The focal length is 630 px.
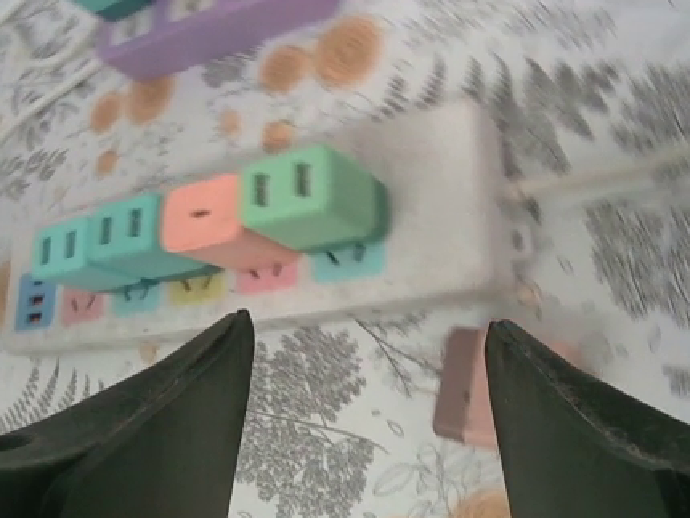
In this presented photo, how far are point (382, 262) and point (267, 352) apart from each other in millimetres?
91

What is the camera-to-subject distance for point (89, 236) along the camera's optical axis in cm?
27.9

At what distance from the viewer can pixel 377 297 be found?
9.71 inches

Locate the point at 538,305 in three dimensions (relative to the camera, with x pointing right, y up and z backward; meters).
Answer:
(0.075, -0.018, -0.243)

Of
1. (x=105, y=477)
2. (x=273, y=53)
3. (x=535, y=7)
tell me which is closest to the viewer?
(x=105, y=477)

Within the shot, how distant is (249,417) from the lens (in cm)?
30.6

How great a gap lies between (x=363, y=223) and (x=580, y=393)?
14.3 centimetres

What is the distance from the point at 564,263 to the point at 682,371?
0.186 ft

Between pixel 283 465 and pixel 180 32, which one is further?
pixel 180 32

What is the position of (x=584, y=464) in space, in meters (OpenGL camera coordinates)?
(0.031, -0.026, -0.079)

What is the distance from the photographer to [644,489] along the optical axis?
6.1 centimetres

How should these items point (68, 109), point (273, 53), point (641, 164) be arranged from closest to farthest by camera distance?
point (641, 164) → point (273, 53) → point (68, 109)

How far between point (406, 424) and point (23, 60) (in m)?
0.427

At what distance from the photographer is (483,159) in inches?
9.34

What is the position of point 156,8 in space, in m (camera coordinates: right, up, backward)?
(-0.109, 0.145, -0.366)

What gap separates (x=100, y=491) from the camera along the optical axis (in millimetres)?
70

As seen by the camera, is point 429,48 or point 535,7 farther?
point 429,48

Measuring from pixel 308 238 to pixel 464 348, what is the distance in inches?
2.80

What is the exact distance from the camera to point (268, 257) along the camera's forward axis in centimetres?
26.2

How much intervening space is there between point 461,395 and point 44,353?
0.255 m

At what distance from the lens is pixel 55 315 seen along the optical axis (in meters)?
0.355

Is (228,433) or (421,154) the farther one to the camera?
(421,154)

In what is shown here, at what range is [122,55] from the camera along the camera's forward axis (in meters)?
0.378
